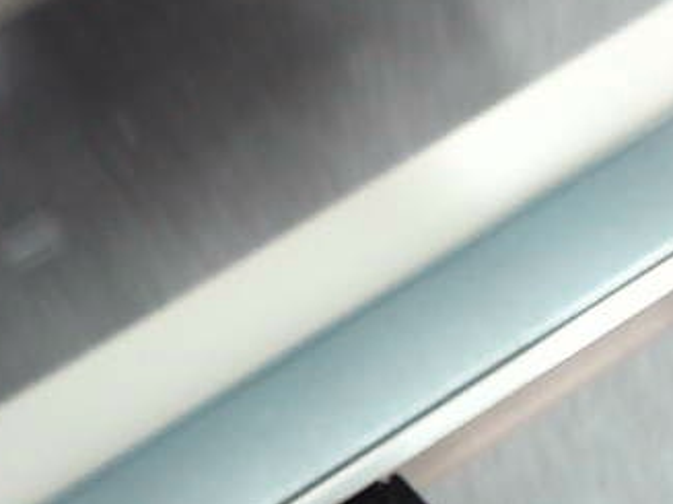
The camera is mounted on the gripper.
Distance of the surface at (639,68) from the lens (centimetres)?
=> 14.1 centimetres
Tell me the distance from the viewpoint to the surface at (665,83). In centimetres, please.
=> 13.8 centimetres
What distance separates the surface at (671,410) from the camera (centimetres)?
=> 26.1 centimetres
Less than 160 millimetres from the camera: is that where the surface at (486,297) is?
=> Yes
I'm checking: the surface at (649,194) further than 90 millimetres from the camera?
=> Yes
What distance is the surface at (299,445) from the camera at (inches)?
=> 4.5 inches
